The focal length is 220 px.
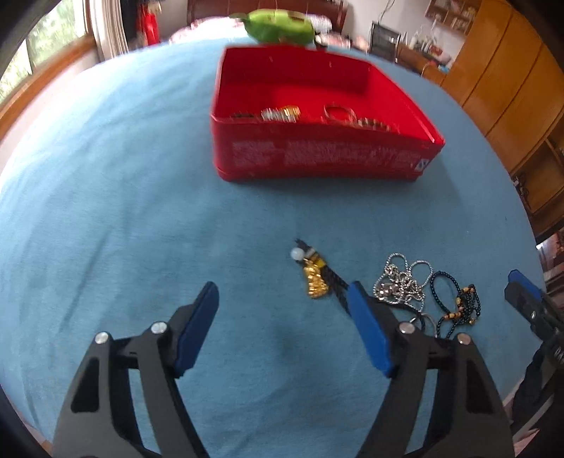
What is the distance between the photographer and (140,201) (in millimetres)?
173

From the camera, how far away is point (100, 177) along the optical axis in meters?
0.177

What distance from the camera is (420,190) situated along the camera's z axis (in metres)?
0.233

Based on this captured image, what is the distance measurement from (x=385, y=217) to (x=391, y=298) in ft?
0.268

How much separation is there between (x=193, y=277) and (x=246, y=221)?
64mm

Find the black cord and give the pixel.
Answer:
[335,282]

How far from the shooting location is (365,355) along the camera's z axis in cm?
14.6

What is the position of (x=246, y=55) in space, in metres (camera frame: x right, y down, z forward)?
(-0.057, -0.271, 0.247)

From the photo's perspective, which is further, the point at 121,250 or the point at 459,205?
the point at 459,205

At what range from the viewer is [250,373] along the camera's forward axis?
0.428ft

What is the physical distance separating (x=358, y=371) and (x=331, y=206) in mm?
148

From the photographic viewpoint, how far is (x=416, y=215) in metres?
0.214

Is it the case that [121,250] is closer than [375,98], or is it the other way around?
[121,250]

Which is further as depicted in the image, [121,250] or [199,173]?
[199,173]

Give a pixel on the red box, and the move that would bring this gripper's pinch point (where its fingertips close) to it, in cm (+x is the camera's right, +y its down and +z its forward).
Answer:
(327,155), offset (4.0, -10.4, 5.2)

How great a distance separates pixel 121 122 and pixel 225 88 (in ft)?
0.548

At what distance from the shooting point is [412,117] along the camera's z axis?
0.741ft

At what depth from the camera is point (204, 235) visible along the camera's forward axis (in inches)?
6.66

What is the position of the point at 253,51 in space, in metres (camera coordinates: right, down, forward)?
(-0.046, -0.275, 0.244)
